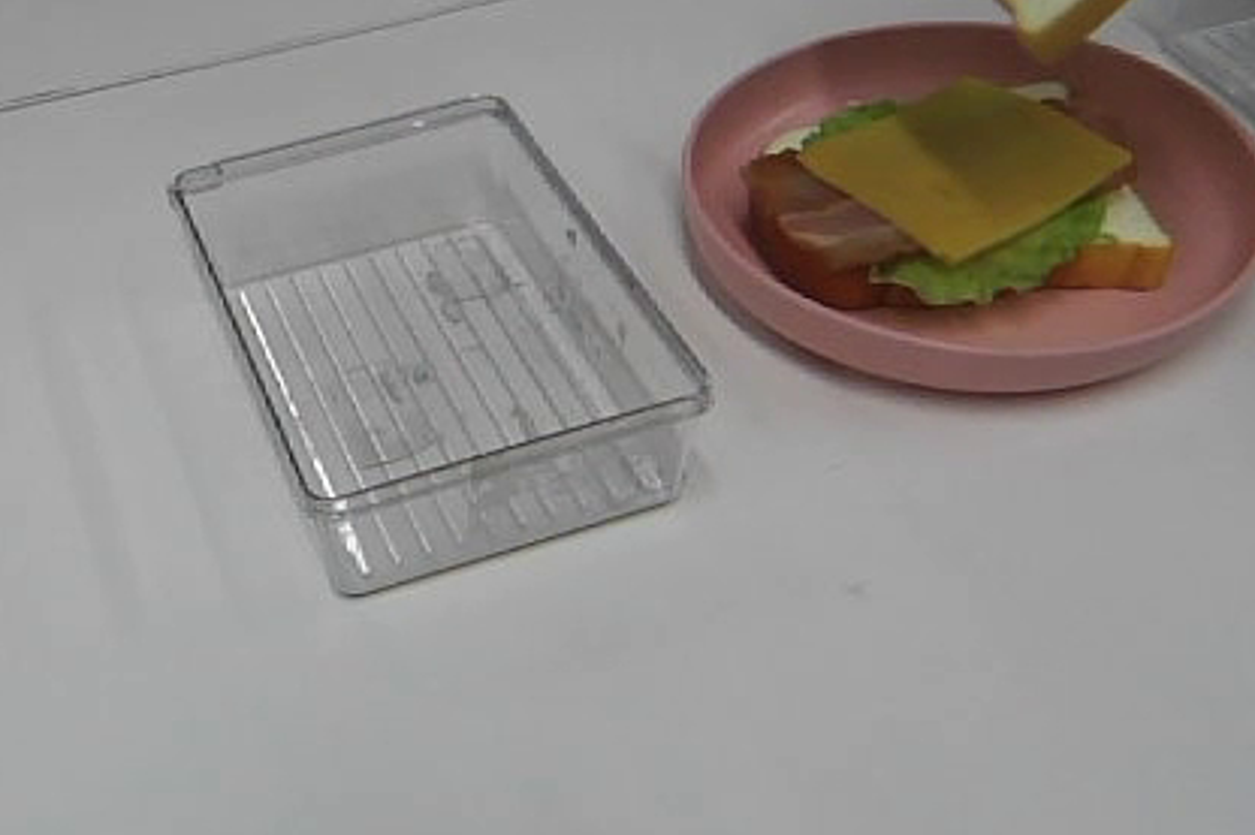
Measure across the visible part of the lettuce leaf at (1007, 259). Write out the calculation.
True span ≈ 7.1 cm
Edges: (912, 291), (1098, 229)
Apparent span = √((1098 − 912)² + (291 − 229)²) = 196 px
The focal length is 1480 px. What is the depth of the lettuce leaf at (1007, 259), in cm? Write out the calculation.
Depth = focal length × true span ÷ apparent span = 1480 × 7.1 ÷ 196 = 53.6 cm
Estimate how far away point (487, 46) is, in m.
0.693
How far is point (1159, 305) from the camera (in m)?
0.534
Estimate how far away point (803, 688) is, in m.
0.442
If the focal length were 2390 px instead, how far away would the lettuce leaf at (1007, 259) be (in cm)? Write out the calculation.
Depth = focal length × true span ÷ apparent span = 2390 × 7.1 ÷ 196 = 86.6 cm
